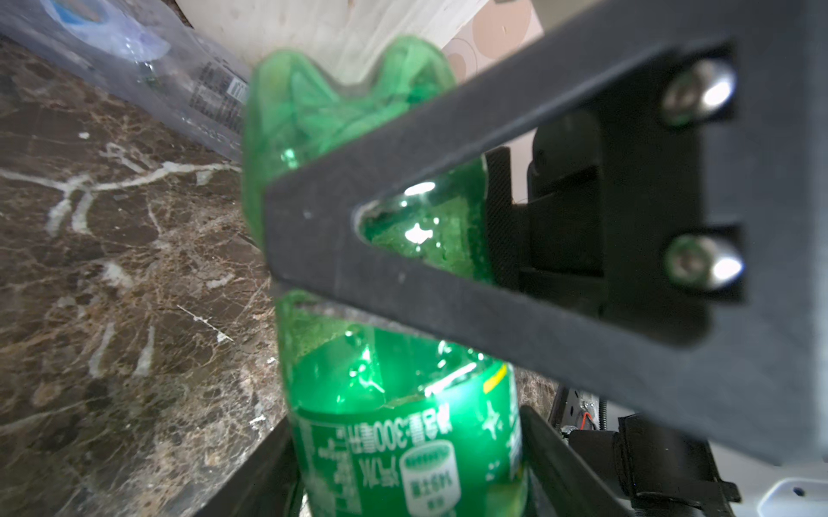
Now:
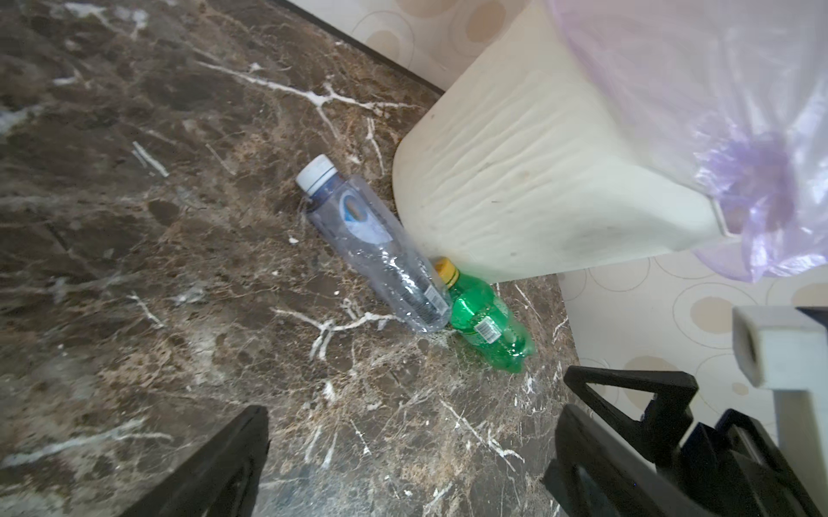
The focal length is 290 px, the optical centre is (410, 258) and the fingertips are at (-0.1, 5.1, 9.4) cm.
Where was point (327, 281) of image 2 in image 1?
[54, 118]
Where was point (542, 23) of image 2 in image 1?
out of view
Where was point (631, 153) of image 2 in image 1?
out of view
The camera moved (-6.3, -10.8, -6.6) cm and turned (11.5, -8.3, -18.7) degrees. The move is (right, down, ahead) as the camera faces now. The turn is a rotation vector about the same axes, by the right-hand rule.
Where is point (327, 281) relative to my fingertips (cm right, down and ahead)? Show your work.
In image 1: (54, 118)
Lens distortion: small
Without the rotation = (54, 118) rotated by (-11.5, 8.3, 18.7) degrees = (208, 120)
Disparity in y = 120 - 281 = -161 px
Pixels from centre = 120 - 258 = -138 px
Depth = (focal length * move down - pixels from centre * move ahead) / disparity = (290 * (-10.8) - (-138) * (-6.6)) / (-161) = (-3132 - 910.8) / (-161) = -4042.8 / (-161) = 25.1 cm
Right of the camera = (x - centre x) * depth / focal length = (327 - 410) * 25.1 / 290 = -7.2 cm
Down from the camera = (y - centre y) * depth / focal length = (281 - 258) * 25.1 / 290 = 2.0 cm
From the fingertips = (right, down, depth) - fingertips = (-7.2, 2.0, 25.1) - (-0.1, 5.1, 9.4) = (-7.1, -3.1, 15.7) cm
Between the fingers? no
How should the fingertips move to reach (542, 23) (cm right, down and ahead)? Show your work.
In image 1: out of view, so can't triangulate
Depth by eye: about 20.2 cm
Right of the camera: about 9.2 cm
Down from the camera: about -15.3 cm
From the fingertips = (right, down, depth) - fingertips = (9.2, -15.3, 20.2) - (-0.1, 5.1, 9.4) = (9.3, -20.4, 10.8) cm
Between the fingers? no
